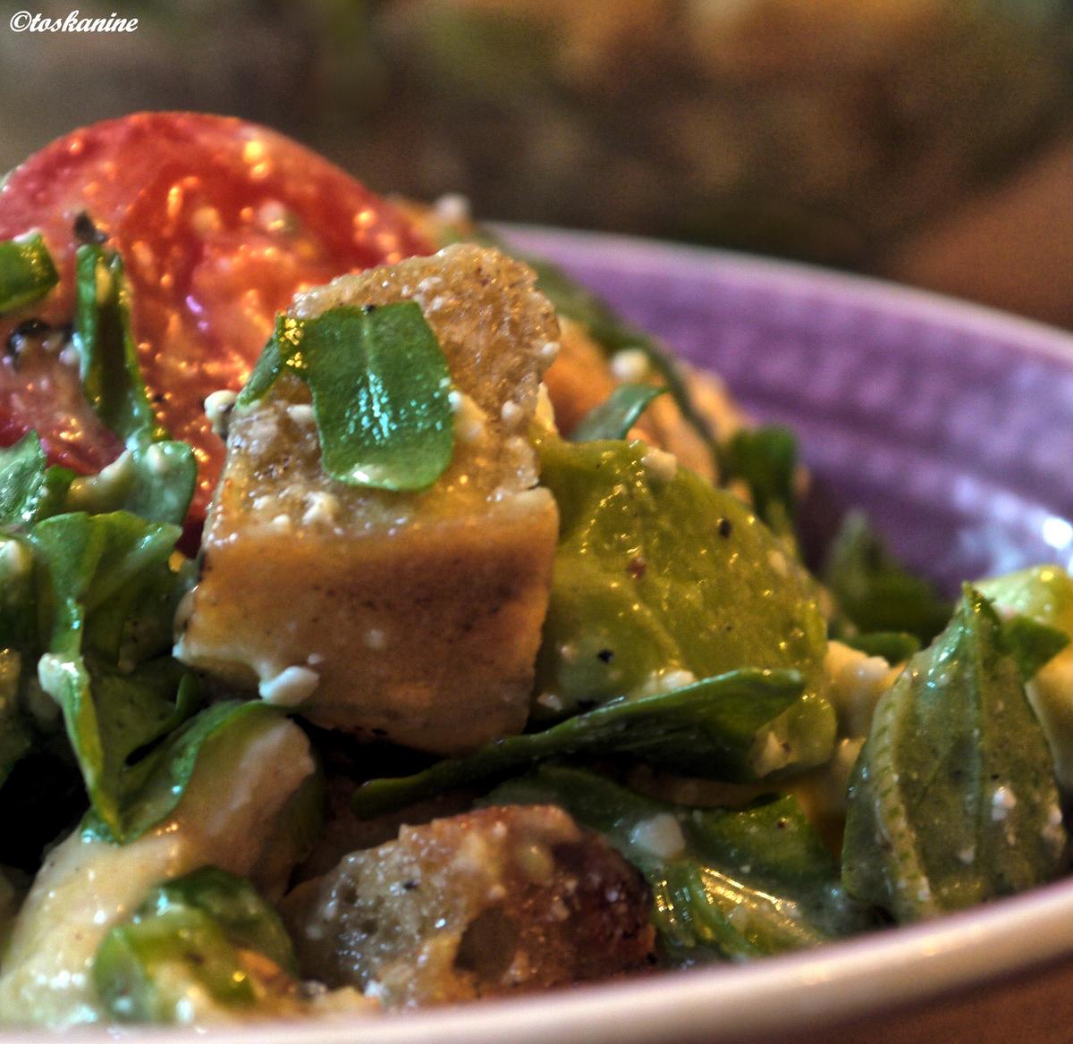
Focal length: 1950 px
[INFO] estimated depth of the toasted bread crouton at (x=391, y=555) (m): 0.107
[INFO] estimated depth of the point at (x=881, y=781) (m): 0.115
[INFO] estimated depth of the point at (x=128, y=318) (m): 0.126
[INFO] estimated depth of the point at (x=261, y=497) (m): 0.109
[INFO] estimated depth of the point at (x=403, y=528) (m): 0.107
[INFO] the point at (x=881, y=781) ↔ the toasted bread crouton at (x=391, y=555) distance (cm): 3.2
